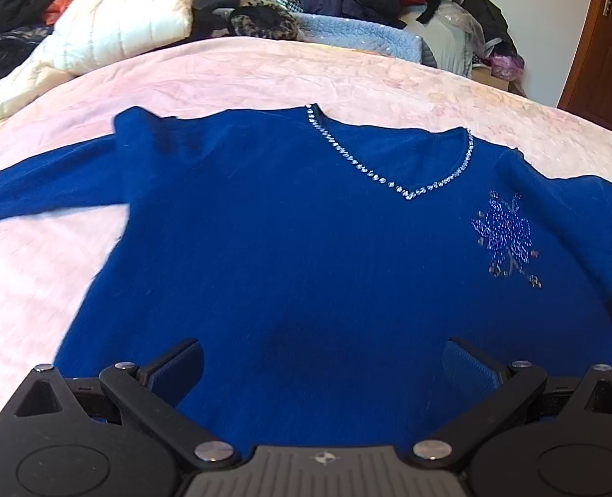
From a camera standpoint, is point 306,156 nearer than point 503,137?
Yes

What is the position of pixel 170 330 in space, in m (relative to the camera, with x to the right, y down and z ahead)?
(-0.077, 0.046, 0.198)

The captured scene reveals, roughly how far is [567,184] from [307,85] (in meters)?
0.341

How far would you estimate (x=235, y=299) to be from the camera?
21.4 cm

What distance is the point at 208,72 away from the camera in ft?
1.560

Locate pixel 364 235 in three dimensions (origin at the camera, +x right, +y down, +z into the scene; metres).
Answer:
(0.041, -0.009, 0.257)

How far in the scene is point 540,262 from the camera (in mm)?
244

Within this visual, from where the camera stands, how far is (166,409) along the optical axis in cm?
7.3

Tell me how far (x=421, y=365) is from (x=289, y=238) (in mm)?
118

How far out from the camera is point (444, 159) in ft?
1.124

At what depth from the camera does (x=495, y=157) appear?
1.150 ft

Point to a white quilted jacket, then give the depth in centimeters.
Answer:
(120, 22), 51.8 centimeters

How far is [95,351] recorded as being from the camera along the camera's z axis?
182 mm

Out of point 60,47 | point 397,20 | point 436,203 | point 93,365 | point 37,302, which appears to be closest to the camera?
point 93,365

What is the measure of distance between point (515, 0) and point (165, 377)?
2.345m

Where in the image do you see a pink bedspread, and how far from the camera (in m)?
[6, 299], 0.201 m

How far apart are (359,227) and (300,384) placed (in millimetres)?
124

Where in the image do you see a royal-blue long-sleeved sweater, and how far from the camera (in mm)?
(308, 260), 237 mm

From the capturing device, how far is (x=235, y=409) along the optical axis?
6.68 inches

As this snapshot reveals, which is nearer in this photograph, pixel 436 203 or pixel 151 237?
pixel 151 237
